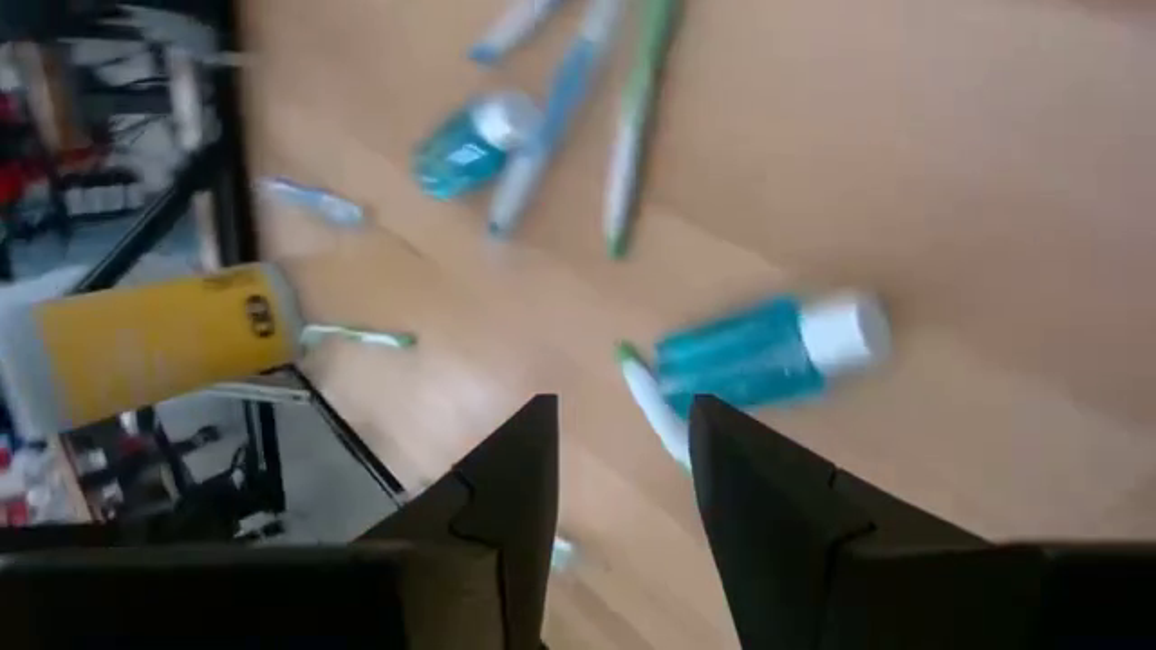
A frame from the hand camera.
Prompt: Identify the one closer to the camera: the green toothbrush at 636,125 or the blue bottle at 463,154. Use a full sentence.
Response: Out of the green toothbrush at 636,125 and the blue bottle at 463,154, closest to the camera is the green toothbrush.

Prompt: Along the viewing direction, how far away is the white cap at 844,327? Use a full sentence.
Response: The photo places the white cap at 844,327 at a depth of 0.187 meters.

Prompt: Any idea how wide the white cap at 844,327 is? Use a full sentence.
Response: The true width of the white cap at 844,327 is 0.027 meters.

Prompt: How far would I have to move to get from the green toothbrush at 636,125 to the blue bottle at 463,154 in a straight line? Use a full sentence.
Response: The real-world distance between the green toothbrush at 636,125 and the blue bottle at 463,154 is approximately 0.101 meters.

